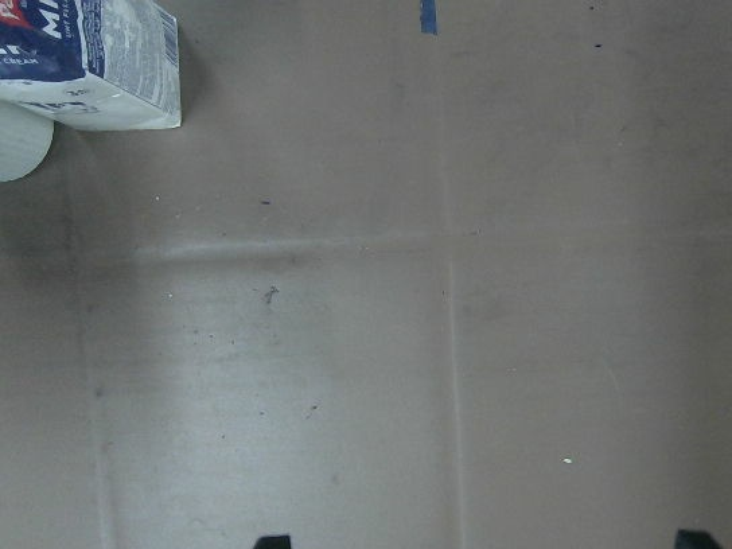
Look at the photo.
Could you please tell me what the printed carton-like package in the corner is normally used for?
A package like that is normally used to hold and protect a product, most likely something to eat or drink.

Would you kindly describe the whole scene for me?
The photo looks down on a mostly empty, dull brownish-grey surface with faint creases and scattered dark specks. A printed package and a pale rounded object sit in the upper left corner, and a small blue strip is at the top edge. Two dark tips, probably parts of the gripper, poke in along the bottom edge.

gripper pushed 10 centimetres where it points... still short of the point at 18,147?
yes

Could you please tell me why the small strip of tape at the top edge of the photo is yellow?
The small strip at the top edge is actually blue, not yellow.

